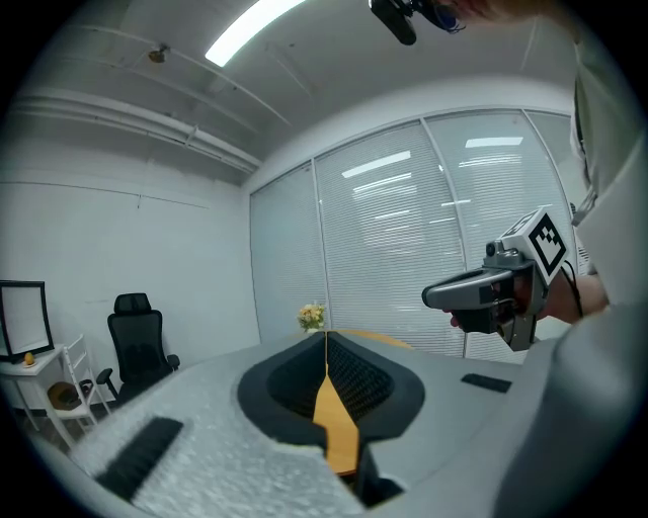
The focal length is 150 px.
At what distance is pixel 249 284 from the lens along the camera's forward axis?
1889 mm

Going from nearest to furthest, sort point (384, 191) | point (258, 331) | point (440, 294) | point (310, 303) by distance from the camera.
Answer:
point (440, 294) → point (384, 191) → point (310, 303) → point (258, 331)

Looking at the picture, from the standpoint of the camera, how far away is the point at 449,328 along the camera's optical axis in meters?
0.863

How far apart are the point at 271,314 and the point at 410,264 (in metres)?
1.554

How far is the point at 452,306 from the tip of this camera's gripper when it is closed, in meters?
0.134

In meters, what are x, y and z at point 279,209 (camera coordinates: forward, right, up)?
(1.665, -0.509, 0.551)

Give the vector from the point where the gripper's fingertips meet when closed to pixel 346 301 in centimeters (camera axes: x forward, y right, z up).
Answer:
(114.8, 18.1, -32.2)

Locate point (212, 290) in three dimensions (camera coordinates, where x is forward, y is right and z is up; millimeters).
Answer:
(1598, -1372, -404)

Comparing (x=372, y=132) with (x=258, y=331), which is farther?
(x=258, y=331)

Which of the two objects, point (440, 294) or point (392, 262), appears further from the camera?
point (392, 262)

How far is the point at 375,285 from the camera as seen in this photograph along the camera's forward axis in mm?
1149

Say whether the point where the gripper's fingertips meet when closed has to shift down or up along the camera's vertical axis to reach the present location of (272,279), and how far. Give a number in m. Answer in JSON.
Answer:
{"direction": "down", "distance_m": 0.199}

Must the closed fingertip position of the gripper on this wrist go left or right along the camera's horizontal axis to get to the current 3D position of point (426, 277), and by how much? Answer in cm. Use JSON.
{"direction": "right", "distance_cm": 71.9}

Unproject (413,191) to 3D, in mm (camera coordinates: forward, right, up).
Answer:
(1006, 673, 502)

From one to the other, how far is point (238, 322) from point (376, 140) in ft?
8.543

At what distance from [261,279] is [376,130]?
79.50 inches

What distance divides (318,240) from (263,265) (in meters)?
0.822

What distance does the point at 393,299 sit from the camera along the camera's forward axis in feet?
3.530

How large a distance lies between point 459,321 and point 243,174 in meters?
2.857

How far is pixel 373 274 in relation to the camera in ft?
3.797

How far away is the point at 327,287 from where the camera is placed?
133.9 centimetres

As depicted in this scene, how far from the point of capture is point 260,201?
1861mm

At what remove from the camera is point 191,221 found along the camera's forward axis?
4.872ft

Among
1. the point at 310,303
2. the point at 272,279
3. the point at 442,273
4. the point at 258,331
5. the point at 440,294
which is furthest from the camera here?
the point at 258,331

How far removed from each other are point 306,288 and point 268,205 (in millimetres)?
1122

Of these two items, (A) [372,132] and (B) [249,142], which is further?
(B) [249,142]

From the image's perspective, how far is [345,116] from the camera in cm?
127.3
